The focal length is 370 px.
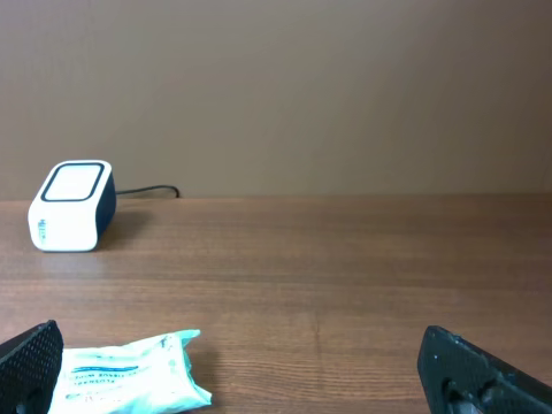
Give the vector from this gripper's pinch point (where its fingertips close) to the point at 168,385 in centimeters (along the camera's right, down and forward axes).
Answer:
(-6.7, 9.3, 16.4)

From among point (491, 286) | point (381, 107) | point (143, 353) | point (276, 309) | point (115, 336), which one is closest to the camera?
point (143, 353)

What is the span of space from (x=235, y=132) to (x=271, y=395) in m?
0.40

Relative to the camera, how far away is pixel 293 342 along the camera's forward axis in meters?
0.34

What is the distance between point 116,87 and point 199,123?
0.14 meters

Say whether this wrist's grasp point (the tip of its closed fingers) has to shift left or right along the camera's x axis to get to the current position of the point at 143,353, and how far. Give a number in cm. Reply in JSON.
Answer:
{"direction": "left", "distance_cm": 9.6}

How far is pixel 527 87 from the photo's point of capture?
58.6 centimetres

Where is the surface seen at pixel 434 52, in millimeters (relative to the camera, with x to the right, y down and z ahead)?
(225, -222, 554)

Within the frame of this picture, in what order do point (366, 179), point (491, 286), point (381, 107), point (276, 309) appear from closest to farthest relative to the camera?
point (276, 309), point (491, 286), point (381, 107), point (366, 179)

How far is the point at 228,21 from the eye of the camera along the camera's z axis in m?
0.51

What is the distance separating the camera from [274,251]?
481 mm

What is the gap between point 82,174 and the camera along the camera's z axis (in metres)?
0.50

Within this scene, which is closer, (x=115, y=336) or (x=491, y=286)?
(x=115, y=336)

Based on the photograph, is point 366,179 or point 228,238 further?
point 366,179

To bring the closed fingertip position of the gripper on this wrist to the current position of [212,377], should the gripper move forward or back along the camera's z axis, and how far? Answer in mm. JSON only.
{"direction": "forward", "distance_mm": 209}

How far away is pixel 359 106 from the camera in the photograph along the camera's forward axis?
22.88 inches

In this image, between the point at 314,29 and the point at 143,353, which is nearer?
the point at 143,353

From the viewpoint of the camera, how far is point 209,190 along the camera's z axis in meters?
0.63

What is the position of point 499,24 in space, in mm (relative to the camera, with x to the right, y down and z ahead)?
(309, -254, 545)

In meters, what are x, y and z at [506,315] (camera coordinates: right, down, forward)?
(0.224, 0.106, 0.386)

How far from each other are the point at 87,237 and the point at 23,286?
0.301 ft

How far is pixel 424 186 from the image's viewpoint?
64.9 centimetres

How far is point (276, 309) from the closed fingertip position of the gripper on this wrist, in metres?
0.29

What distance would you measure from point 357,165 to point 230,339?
1.253 feet

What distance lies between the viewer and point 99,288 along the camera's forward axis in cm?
40.1

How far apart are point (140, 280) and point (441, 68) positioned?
20.07 inches

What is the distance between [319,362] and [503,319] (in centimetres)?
19.4
